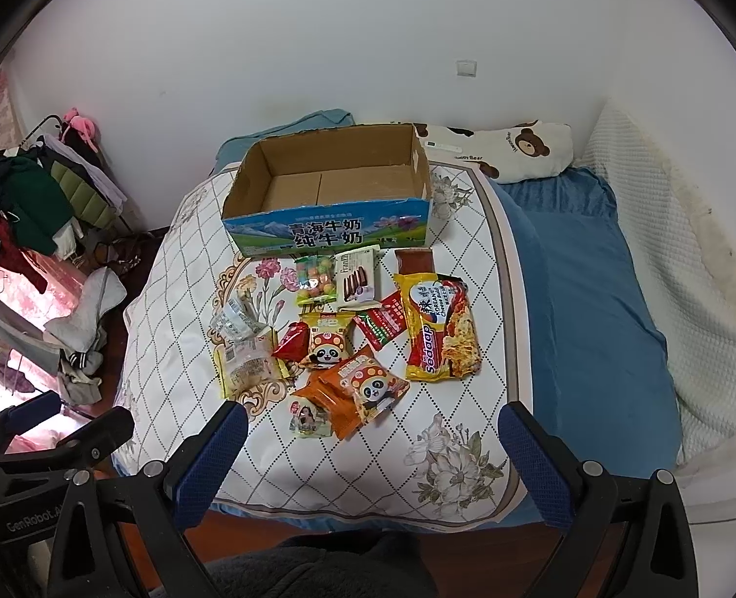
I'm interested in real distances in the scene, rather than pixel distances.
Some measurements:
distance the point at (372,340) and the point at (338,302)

Close to 7.6 centimetres.

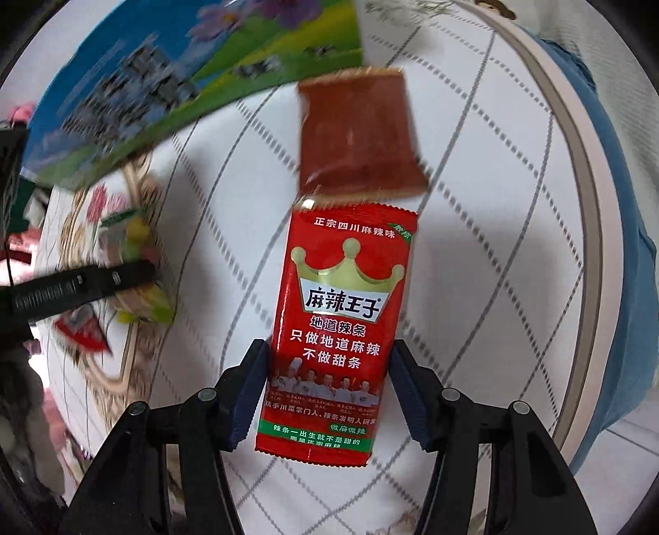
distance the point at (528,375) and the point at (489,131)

Close to 12.2 centimetres.

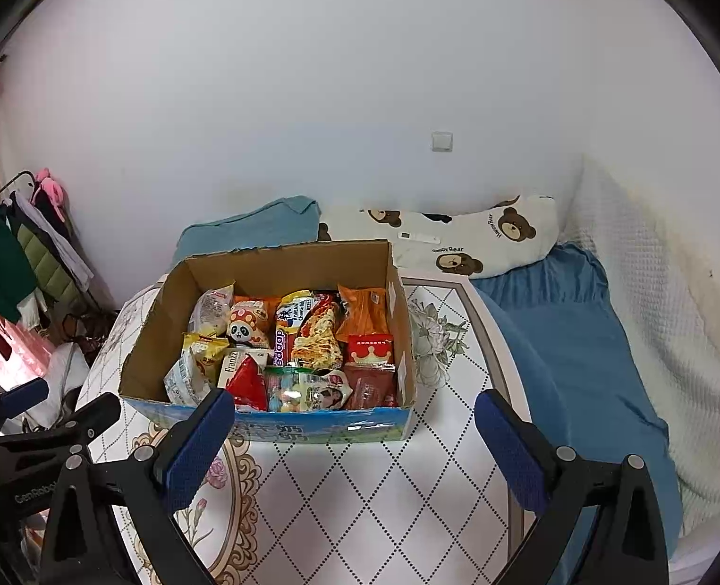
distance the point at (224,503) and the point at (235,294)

Close to 31.7 centimetres.

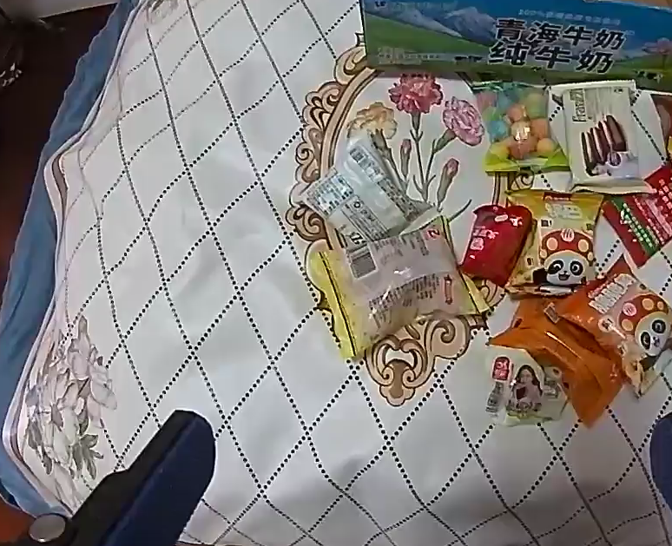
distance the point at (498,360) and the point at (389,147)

Close to 19.7 centimetres.

